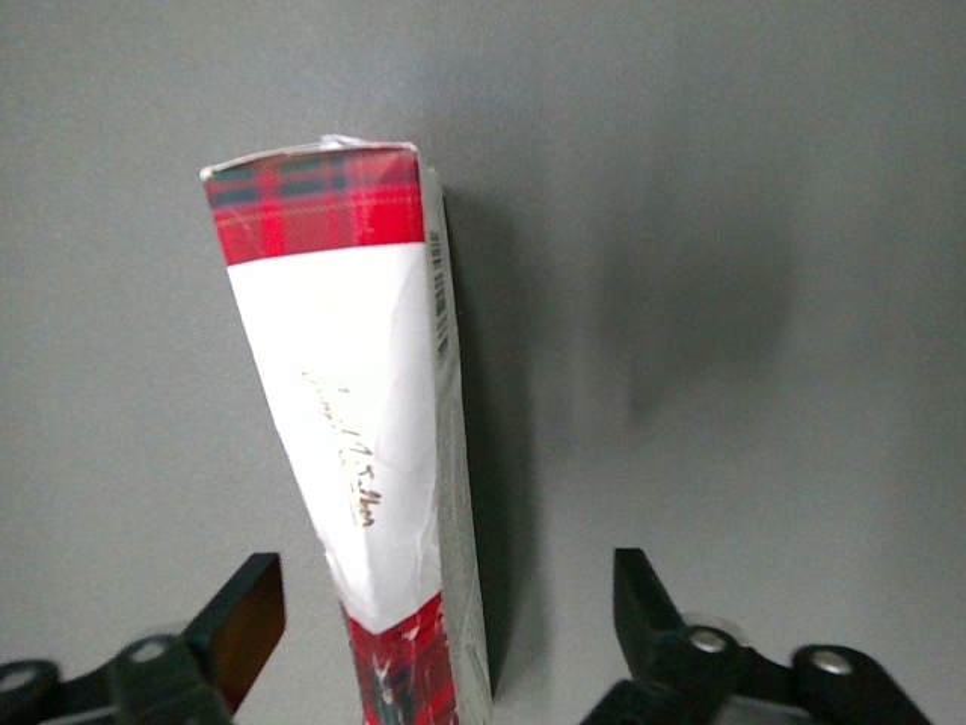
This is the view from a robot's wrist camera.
the box seen at (363, 438) separation from fingertips (centimeters):
6
